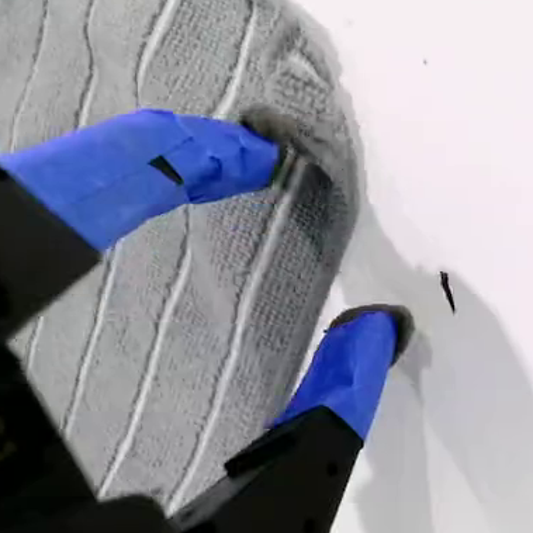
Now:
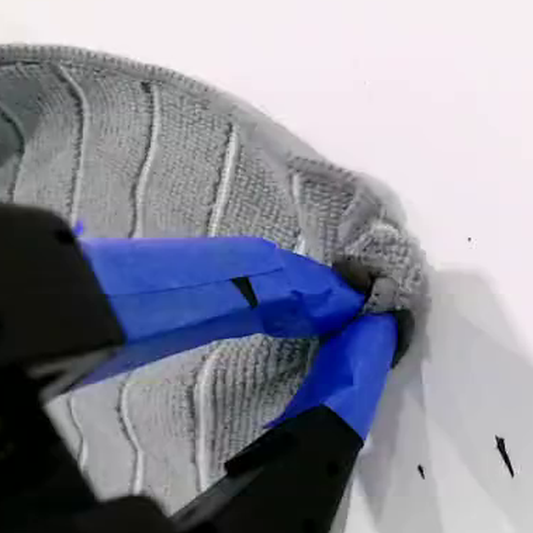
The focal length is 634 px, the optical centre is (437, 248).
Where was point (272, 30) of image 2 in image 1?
out of view
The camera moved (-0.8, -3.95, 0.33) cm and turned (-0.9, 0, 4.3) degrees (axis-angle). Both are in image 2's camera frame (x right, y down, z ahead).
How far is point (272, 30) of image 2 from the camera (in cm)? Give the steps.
Match in image 1: out of view, so can't triangulate
Depth: about 13.8 cm
